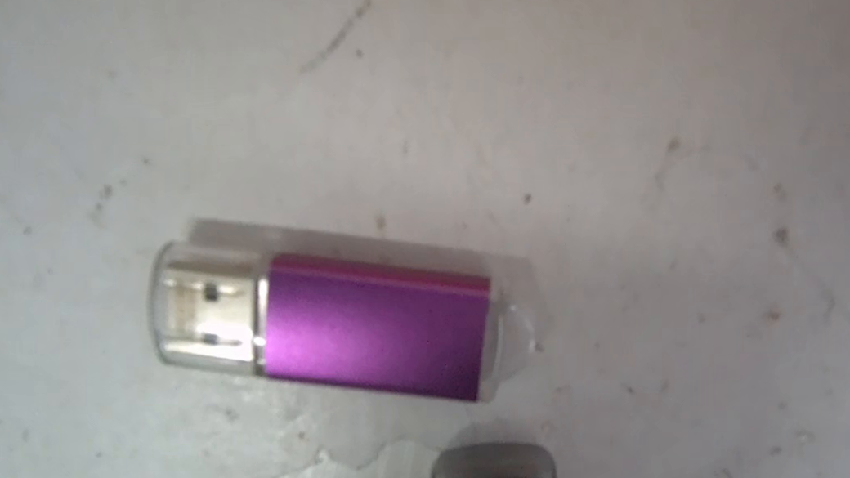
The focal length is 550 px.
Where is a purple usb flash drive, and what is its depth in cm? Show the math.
Position in the image: (284, 315)
Endpoints: (151, 300), (501, 340)
Span in pixels = sqrt((501 - 151)^2 + (340 - 300)^2) = 352 px
Real span ≈ 4.9 cm
Depth = focal length * real span / span in pixels = 550 * 4.9 / 352 = 7.7 cm
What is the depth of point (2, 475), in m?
0.088
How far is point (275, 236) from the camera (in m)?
0.080
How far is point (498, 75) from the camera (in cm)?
7.6
